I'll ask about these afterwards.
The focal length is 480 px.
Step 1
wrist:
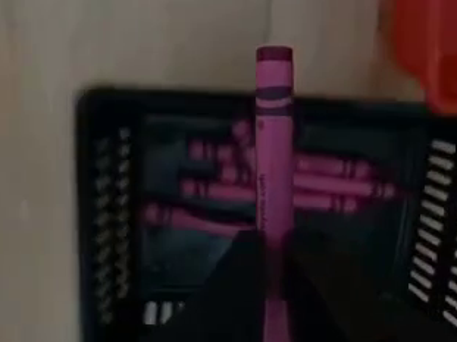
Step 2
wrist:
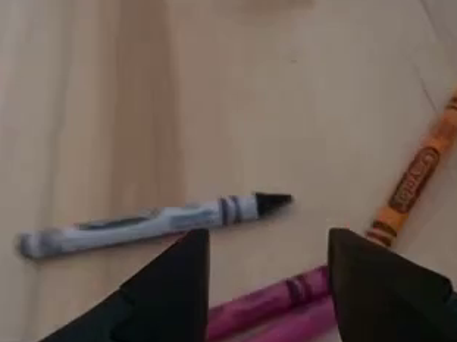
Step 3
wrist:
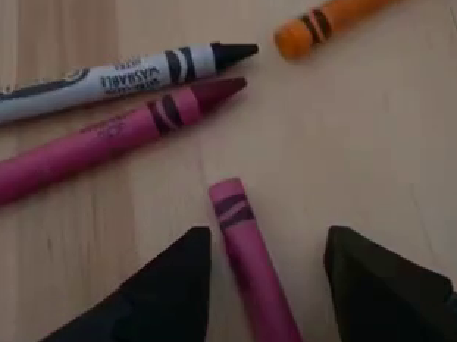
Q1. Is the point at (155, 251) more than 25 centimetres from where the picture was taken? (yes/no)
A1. No.

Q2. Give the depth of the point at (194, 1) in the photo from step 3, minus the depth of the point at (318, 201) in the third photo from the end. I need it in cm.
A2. -8.0

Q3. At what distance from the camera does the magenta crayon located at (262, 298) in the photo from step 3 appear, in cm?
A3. 9.9

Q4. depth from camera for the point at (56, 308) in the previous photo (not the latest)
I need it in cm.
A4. 15.5

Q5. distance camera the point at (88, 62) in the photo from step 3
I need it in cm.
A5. 12.6

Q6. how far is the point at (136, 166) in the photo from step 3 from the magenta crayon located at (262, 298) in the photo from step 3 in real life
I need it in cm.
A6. 4.4

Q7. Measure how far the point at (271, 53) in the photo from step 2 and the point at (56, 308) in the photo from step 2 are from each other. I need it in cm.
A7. 13.2

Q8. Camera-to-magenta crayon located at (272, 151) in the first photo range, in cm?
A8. 10.3

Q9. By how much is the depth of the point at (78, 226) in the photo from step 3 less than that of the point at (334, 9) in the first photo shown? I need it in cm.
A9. 9.3

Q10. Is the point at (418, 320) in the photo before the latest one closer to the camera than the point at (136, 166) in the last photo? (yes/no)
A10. Yes.

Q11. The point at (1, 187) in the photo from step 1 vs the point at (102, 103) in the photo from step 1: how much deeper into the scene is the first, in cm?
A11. 6.0

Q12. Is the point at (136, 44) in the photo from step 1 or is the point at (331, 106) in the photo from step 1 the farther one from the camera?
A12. point at (136, 44) in the photo from step 1

